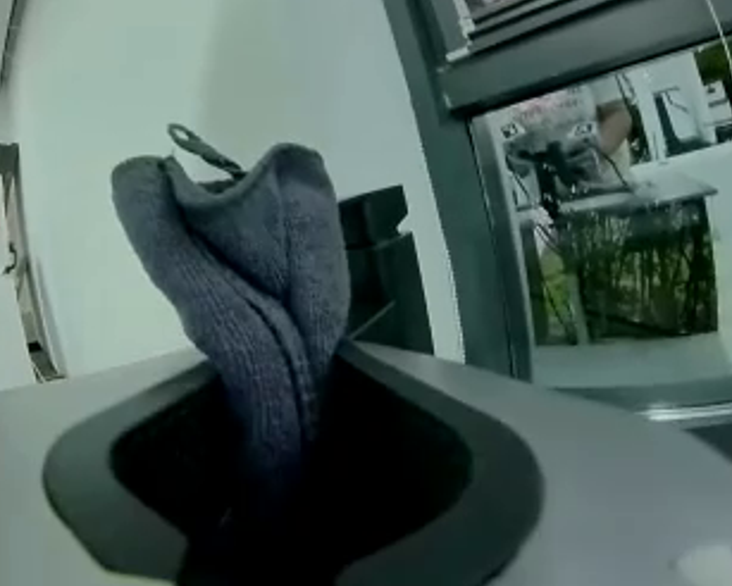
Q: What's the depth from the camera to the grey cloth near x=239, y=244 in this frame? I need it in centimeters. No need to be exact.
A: 9 centimeters.
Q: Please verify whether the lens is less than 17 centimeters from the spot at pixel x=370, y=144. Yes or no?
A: No.
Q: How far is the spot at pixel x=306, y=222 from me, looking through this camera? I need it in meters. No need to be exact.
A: 0.10 meters.
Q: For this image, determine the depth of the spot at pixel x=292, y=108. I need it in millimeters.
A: 296 millimeters.
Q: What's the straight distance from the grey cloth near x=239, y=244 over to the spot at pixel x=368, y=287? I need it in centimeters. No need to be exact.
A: 11 centimeters.
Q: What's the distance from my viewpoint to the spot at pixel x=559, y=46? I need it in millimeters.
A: 377 millimeters.
